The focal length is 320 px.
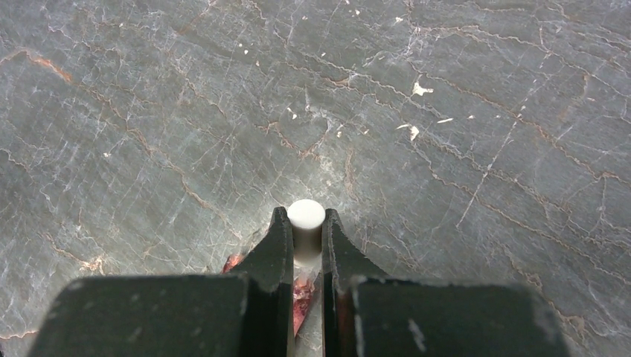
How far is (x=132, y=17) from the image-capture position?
0.834 feet

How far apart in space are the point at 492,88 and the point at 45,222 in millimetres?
327

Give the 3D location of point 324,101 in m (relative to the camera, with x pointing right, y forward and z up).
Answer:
(0.007, 0.196, 0.048)

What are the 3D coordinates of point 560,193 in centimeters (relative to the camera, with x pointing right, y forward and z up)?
(11.9, 15.4, -0.6)

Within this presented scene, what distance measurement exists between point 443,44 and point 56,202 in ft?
0.98

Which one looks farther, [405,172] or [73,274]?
[73,274]

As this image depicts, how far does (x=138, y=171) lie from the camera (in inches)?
9.08

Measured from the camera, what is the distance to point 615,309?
0.14 m

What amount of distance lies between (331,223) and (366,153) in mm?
74

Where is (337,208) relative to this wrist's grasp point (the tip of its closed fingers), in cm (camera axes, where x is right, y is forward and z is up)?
(1.5, 3.5, 0.0)

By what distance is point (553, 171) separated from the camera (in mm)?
156

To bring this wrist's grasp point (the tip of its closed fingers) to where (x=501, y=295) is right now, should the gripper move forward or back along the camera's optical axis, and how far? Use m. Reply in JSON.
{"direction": "back", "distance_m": 0.117}

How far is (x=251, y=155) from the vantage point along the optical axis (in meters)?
0.20

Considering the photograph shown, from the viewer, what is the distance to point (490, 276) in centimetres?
15.7

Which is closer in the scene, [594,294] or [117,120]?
[594,294]

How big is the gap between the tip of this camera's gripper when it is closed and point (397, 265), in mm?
58

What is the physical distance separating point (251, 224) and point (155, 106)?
0.12 m

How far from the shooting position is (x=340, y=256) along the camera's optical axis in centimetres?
8.9

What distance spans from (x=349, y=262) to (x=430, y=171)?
0.11 metres

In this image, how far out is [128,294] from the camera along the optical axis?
3.3cm

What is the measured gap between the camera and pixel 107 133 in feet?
0.80

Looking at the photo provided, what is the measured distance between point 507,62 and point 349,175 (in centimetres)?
10.3

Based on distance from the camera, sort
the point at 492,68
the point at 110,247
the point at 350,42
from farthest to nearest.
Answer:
1. the point at 110,247
2. the point at 350,42
3. the point at 492,68

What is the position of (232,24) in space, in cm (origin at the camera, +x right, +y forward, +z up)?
(-5.7, 22.4, 10.8)

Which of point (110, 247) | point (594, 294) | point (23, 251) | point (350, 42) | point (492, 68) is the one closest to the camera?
point (594, 294)

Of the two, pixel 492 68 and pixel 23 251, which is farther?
pixel 23 251

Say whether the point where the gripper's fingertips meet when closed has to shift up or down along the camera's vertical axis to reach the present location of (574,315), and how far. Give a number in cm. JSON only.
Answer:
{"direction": "down", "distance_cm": 4.5}
